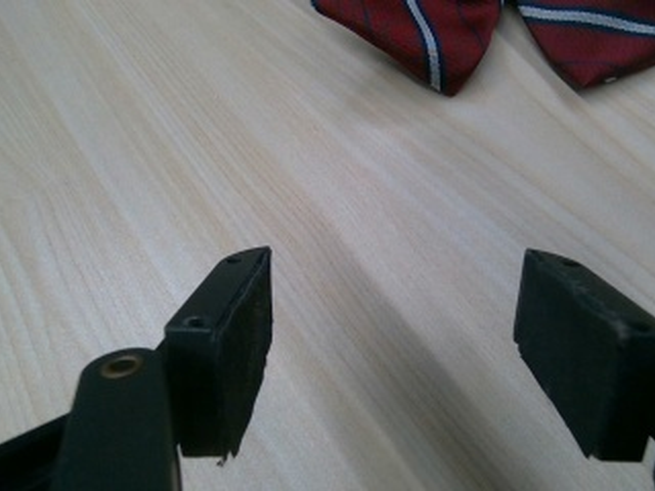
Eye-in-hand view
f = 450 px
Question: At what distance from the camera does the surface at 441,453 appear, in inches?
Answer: approximately 4.8 inches

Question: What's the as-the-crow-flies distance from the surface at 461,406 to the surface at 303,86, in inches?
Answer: approximately 5.2 inches

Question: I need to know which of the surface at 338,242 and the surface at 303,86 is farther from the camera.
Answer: the surface at 303,86

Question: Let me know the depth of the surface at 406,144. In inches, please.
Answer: approximately 6.4 inches

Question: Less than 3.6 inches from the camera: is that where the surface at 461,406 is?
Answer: no

